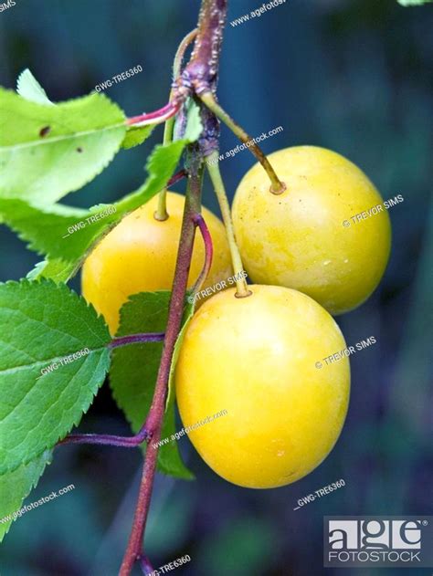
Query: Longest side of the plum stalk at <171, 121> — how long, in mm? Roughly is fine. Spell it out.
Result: thirty-two millimetres
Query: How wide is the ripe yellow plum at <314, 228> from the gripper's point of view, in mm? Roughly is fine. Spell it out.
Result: twenty-six millimetres
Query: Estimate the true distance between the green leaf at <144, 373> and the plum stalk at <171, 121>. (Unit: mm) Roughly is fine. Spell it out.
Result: forty-four millimetres
